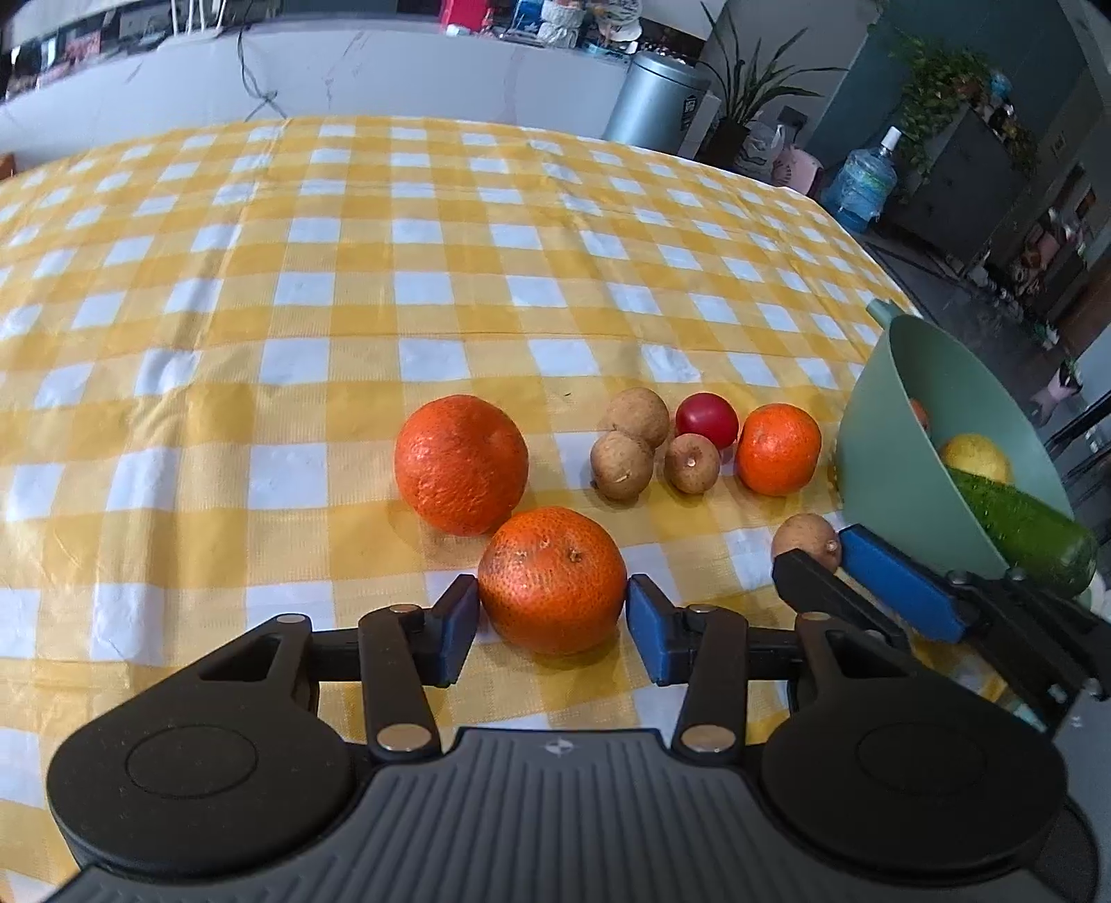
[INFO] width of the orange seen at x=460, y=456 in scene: 4.4 cm
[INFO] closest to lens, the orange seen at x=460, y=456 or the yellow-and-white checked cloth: the orange
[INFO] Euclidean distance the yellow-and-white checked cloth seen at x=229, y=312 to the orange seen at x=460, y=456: 15.5 cm
